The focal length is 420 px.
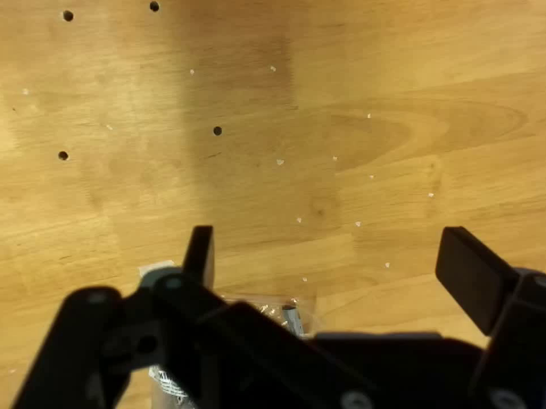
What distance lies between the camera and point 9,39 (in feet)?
1.254

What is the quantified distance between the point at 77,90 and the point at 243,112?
16.5 centimetres

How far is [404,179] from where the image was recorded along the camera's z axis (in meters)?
0.485

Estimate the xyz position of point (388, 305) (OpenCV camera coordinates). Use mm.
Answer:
(143, 126, 525)

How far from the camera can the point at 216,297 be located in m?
0.107

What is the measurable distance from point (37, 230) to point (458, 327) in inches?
20.40

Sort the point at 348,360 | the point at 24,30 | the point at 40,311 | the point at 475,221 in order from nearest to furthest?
the point at 348,360 → the point at 24,30 → the point at 40,311 → the point at 475,221

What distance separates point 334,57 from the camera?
437 mm

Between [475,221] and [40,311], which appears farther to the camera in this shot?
[475,221]

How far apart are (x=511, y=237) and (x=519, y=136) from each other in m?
0.124

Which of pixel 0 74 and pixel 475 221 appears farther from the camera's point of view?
pixel 475 221

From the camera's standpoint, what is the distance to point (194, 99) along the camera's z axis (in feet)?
1.391

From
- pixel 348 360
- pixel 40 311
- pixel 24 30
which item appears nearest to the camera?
pixel 348 360

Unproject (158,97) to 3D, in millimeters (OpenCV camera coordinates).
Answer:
(-115, -108, 418)

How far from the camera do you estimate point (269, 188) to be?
1.519ft

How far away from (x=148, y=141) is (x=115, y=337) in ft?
1.161

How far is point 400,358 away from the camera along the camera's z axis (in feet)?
0.296

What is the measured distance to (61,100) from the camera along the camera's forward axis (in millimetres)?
403

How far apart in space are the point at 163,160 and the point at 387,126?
0.808ft

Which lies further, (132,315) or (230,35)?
(230,35)

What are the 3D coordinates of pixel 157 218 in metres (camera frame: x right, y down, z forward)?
(-0.127, 0.015, 0.452)

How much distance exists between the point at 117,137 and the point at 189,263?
1.097ft

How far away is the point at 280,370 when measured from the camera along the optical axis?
7.6cm
